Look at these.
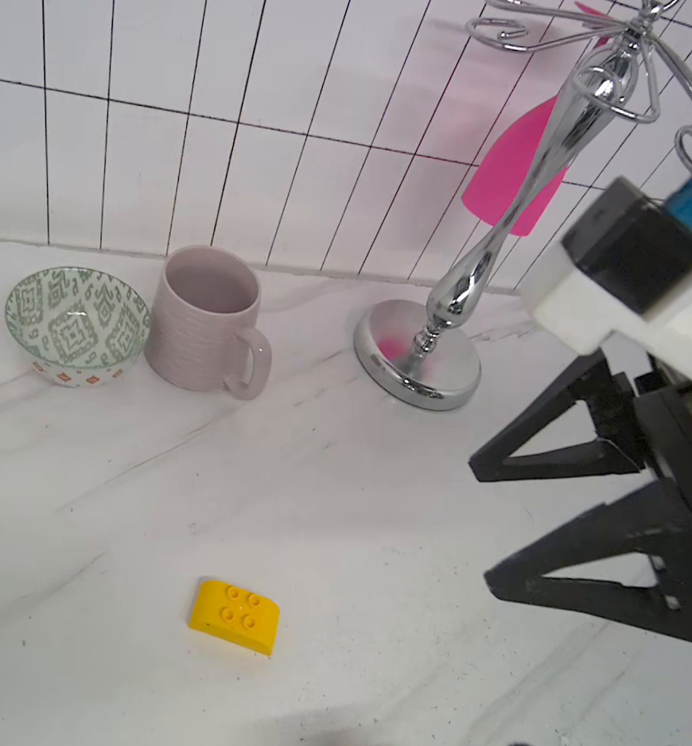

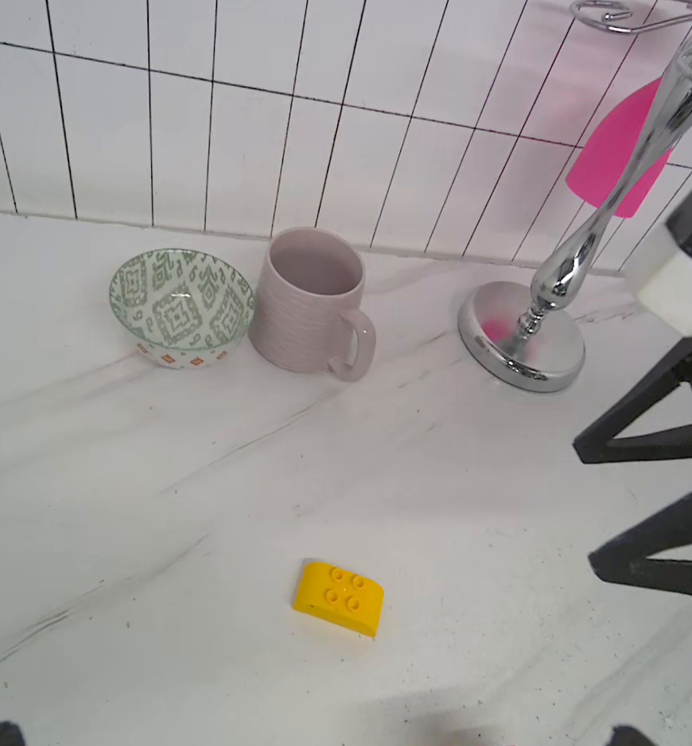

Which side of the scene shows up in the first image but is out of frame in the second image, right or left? Right.
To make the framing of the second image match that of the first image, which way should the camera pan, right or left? Right.
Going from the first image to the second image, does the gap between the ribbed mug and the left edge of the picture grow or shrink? Grow.
